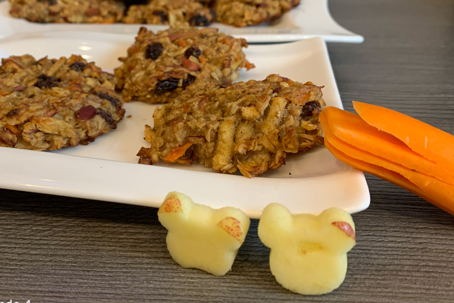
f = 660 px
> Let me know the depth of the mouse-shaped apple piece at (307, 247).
234 mm
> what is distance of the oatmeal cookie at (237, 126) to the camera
284 mm
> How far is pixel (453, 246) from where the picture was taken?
257 mm
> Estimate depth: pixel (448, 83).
392 mm
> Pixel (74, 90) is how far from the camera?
331 mm
